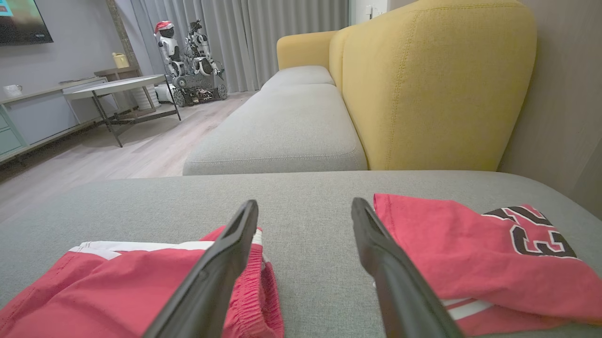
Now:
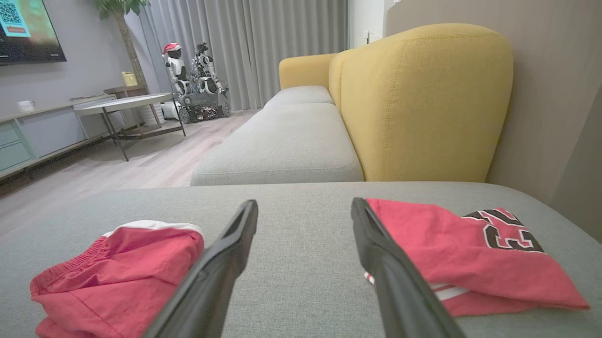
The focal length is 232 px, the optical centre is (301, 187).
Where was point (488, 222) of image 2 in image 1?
[514, 222]
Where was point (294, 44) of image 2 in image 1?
[293, 22]
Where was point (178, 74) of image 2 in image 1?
[171, 54]
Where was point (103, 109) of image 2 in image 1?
[93, 92]
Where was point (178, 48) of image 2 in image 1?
[170, 26]
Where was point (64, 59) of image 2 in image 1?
[50, 40]
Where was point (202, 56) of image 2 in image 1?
[196, 35]
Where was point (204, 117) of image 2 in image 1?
[199, 100]
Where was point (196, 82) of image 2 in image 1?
[190, 63]
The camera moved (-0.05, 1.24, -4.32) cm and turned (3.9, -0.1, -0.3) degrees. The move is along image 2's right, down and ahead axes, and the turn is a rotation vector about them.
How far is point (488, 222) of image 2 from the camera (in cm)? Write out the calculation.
In image 1: (514, 222)
Lens distortion: too large to triangulate
Estimated depth ~ 29.0 cm
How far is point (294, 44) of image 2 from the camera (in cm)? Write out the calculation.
In image 1: (293, 22)
Lens distortion: small
Corrected for the turn = (293, 22) rotated by (-3.9, 0.1, 0.3) degrees = (295, 45)
Parallax in x = 295 - 294 = 1 px, too small to triangulate
Estimated depth ~ 335.0 cm
